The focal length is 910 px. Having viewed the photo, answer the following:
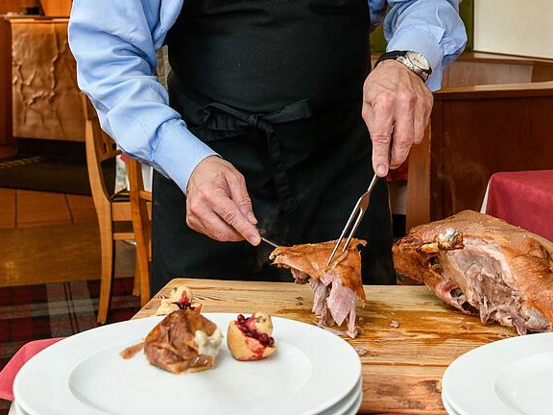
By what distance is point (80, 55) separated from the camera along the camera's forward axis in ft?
5.05

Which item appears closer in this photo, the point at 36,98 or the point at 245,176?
the point at 245,176

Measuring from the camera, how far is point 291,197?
173 cm

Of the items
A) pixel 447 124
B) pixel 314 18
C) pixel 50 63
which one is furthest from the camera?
pixel 50 63

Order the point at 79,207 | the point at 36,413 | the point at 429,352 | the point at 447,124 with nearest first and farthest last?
1. the point at 36,413
2. the point at 429,352
3. the point at 447,124
4. the point at 79,207

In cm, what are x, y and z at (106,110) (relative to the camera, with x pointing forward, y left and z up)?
(157, 29, 17)

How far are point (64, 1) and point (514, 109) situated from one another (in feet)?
19.9

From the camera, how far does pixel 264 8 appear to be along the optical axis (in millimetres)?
1665

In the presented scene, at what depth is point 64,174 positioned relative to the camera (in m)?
7.64

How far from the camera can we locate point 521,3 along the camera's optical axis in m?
5.11

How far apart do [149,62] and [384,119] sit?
1.72 ft

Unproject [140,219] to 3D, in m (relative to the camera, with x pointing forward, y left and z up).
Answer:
(3.83, 0.57, -0.05)

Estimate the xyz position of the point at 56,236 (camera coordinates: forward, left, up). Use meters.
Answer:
(5.55, 1.34, -0.18)

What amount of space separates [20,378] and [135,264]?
381cm

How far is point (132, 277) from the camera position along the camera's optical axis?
4.81 meters

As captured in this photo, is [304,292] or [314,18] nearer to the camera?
[304,292]

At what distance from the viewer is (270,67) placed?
5.58 ft

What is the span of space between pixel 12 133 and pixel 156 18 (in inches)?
303

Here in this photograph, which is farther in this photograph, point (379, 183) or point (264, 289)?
point (379, 183)

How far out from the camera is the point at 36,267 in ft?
16.1

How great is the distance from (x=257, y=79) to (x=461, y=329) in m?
0.68

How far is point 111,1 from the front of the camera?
1.53 meters

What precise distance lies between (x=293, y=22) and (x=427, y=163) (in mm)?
1645
